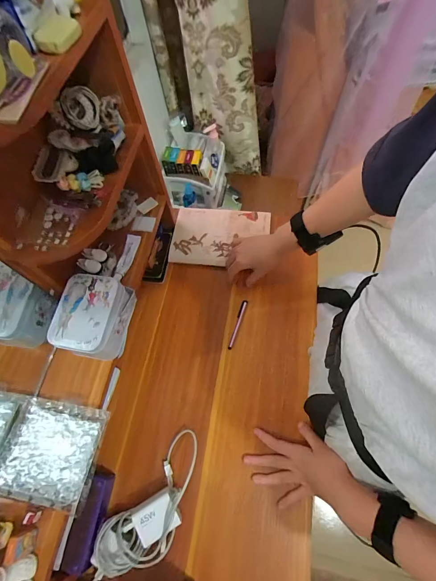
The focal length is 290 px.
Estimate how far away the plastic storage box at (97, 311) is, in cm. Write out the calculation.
Edge pixels: (102, 276), (82, 355)
True span parallel to the image plane: about 11.8 cm
Span in the image = sqrt((102 - 82)^2 + (355 - 276)^2) = 81 px
Distance from the camera = focal length * true span / span in the image = 290 * 11.8 / 81 = 42.2 cm
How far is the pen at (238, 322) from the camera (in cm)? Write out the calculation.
Edge pixels: (245, 300), (229, 350)
True span parallel to the image plane: about 10.2 cm
Span in the image = sqrt((245 - 229)^2 + (350 - 300)^2) = 52 px
Distance from the camera = focal length * true span / span in the image = 290 * 10.2 / 52 = 56.9 cm
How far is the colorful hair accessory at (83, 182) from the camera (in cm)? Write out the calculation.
Edge pixels: (56, 186), (104, 178)
True span parallel to the image plane: about 6.3 cm
Span in the image = sqrt((104 - 56)^2 + (186 - 178)^2) = 49 px
Distance from the camera = focal length * true span / span in the image = 290 * 6.3 / 49 = 37.3 cm
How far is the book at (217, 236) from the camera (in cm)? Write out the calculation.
Edge pixels: (174, 226), (269, 232)
True span parallel to the image plane: about 21.0 cm
Span in the image = sqrt((269 - 174)^2 + (232 - 226)^2) = 95 px
Distance from the camera = focal length * true span / span in the image = 290 * 21.0 / 95 = 64.1 cm
